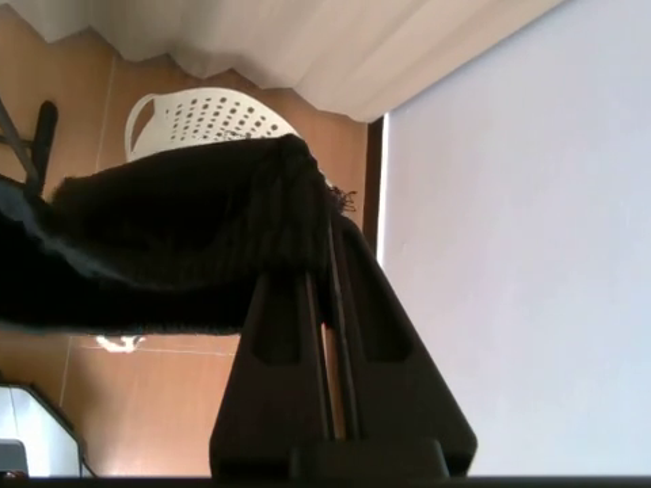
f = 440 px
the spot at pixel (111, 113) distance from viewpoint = 45.6 inches.
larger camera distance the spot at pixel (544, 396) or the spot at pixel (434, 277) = The spot at pixel (434, 277).
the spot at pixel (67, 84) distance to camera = 43.8 inches.
